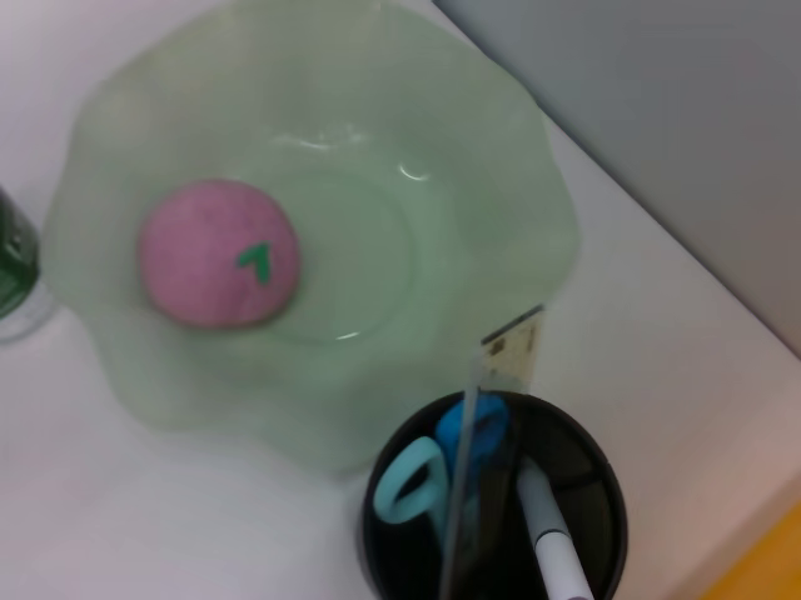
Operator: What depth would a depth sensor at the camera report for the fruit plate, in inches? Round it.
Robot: 15
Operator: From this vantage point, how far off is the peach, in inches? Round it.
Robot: 12
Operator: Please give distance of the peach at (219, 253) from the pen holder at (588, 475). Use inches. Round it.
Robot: 6
